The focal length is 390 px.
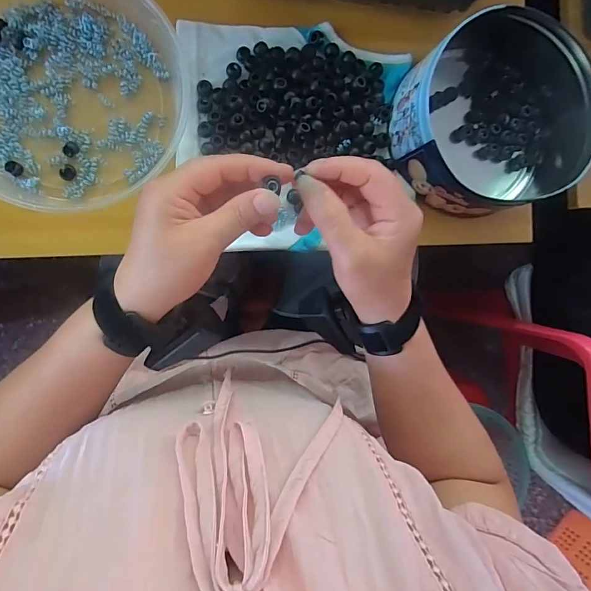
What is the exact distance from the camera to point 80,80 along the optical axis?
35.7 centimetres

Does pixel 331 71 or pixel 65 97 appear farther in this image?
pixel 331 71

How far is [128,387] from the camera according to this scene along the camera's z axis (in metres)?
0.42

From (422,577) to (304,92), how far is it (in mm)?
408

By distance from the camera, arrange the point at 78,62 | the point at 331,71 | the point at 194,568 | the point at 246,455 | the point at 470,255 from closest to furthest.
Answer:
1. the point at 194,568
2. the point at 246,455
3. the point at 78,62
4. the point at 331,71
5. the point at 470,255

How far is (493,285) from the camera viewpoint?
749 mm

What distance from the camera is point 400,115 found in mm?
408

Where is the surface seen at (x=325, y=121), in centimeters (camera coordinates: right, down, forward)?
(2.9, -18.0, 39.8)

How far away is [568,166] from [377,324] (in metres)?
0.30

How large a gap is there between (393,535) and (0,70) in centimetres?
49.7

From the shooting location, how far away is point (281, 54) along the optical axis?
392 millimetres

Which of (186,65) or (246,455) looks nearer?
(246,455)

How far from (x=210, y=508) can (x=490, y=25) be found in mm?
536

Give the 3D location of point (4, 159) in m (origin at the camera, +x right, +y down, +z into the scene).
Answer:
(-0.278, -0.131, 0.343)

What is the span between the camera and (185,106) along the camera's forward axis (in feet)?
1.26

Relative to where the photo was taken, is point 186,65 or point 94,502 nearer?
point 94,502

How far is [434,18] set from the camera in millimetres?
432

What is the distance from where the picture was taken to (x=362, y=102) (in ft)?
1.34

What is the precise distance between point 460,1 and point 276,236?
30.7cm

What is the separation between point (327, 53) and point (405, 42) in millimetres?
109

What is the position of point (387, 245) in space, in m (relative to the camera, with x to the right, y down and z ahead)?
(0.063, -0.035, 0.277)

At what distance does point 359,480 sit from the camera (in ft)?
0.86

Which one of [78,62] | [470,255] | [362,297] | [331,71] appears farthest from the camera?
[470,255]
